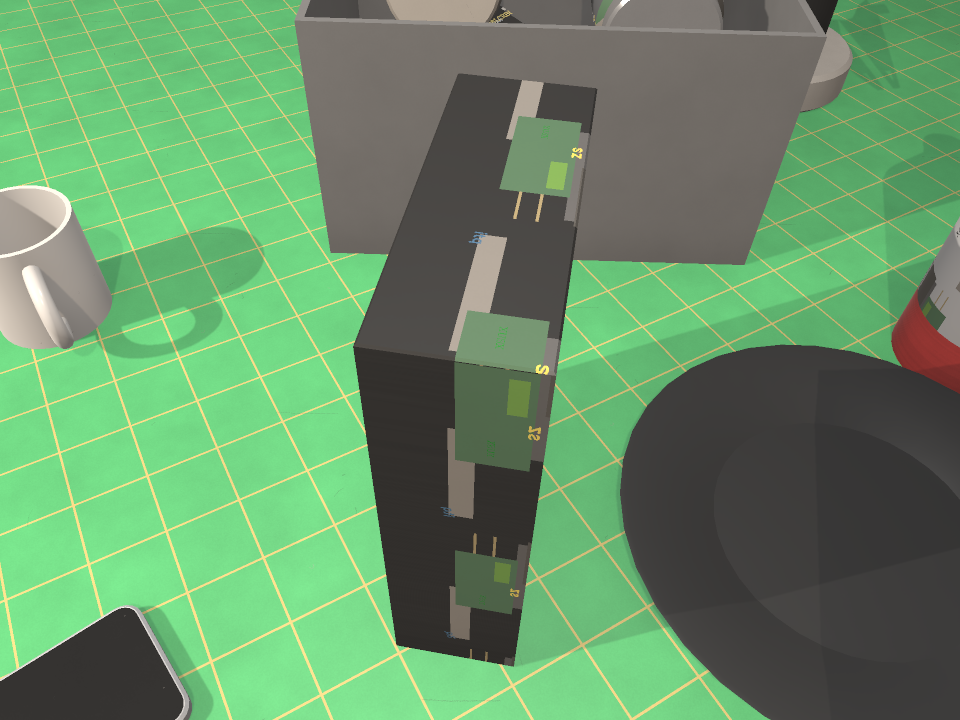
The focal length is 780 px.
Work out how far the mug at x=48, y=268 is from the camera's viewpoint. About 464 millimeters.
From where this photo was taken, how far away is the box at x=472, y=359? About 216 millimeters.
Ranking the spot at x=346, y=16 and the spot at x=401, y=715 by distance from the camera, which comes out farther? The spot at x=346, y=16.
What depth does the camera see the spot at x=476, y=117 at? About 298 millimeters.
